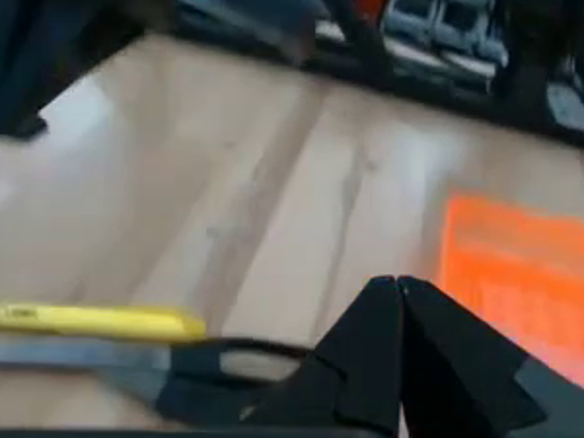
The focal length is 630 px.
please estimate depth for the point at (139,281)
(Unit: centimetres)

32.0cm

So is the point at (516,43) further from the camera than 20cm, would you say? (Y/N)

Y

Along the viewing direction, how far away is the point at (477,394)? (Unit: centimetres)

6.5cm

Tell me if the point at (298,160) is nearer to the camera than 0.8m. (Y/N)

Y

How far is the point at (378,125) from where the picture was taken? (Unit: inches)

20.6in

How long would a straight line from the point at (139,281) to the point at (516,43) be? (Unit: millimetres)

409mm

